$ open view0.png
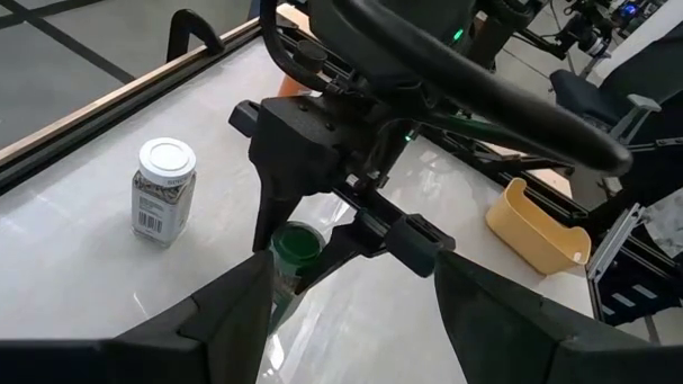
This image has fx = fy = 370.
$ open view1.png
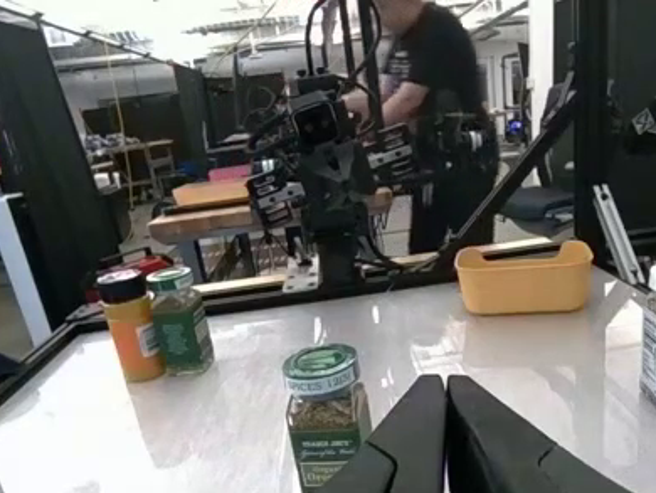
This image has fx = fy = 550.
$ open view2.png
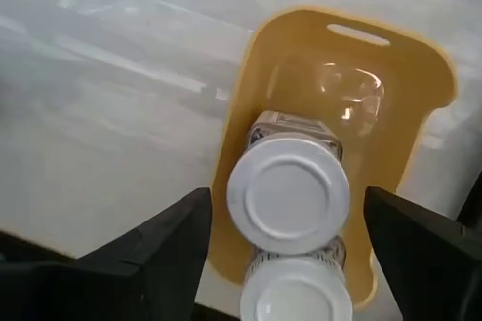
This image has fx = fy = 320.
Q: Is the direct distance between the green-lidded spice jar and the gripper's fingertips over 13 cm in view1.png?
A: Yes.
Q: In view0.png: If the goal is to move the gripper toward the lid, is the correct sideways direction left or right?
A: left
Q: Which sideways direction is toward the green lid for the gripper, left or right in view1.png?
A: left
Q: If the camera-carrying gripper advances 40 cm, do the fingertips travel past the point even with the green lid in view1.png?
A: Yes.
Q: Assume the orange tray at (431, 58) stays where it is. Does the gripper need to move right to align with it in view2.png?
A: Yes.
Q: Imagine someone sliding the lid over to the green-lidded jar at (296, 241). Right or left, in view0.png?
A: right
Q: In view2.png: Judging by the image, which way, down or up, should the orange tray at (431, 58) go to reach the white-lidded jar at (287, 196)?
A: down
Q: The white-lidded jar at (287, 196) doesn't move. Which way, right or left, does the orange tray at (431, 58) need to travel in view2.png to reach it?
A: left
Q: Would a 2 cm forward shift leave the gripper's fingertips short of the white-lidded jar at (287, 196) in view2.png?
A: No.
